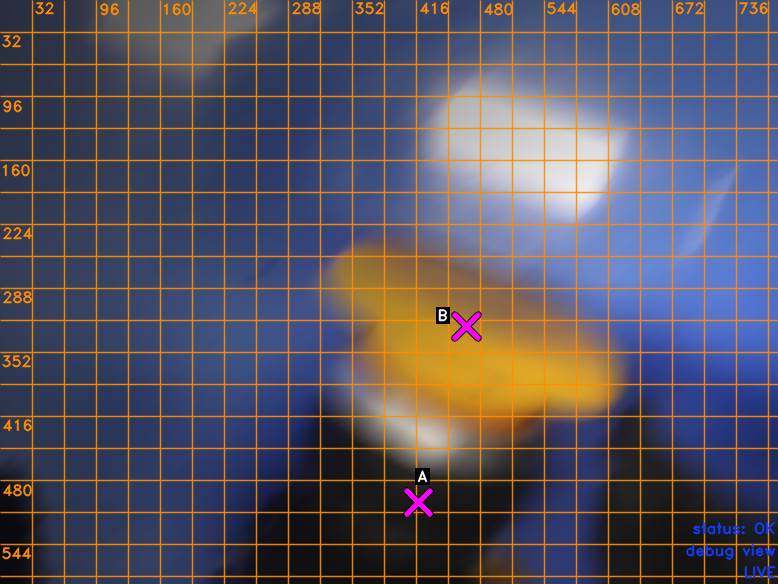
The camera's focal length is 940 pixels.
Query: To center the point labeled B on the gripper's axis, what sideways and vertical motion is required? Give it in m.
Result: 0.019 m to the right, 0.030 m up
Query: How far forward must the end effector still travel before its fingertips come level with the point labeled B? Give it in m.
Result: About 0.008 m
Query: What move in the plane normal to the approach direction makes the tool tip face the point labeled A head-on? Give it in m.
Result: 0.013 m to the right, 0.009 m up
